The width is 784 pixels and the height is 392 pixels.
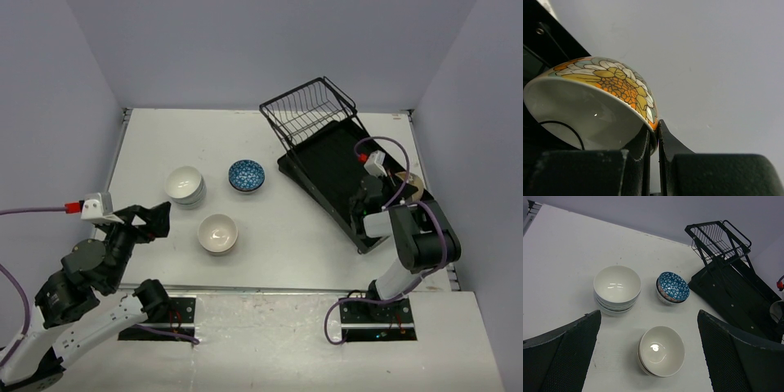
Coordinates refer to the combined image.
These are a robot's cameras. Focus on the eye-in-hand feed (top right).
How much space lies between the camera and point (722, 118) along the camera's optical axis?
0.308m

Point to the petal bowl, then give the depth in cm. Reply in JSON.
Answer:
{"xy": [619, 83], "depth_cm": 11.3}

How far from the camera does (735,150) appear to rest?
12.80 inches

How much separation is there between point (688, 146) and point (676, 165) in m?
0.330

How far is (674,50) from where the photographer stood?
0.285 m

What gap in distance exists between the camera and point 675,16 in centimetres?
26.6

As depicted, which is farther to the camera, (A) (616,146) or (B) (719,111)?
(B) (719,111)

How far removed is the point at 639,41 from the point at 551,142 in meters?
0.212

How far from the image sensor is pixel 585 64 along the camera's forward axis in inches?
4.51

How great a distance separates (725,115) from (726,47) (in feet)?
0.411

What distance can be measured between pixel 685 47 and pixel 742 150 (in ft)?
0.761

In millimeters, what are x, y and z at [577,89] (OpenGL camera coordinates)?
(-76, 11, -154)

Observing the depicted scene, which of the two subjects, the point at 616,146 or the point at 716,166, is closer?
the point at 716,166

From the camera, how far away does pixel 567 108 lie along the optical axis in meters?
0.159

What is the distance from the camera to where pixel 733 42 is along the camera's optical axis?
0.260 metres

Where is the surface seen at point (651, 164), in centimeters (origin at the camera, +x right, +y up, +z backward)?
(-1.2, -15.4, -38.3)

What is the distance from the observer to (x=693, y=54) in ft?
0.921
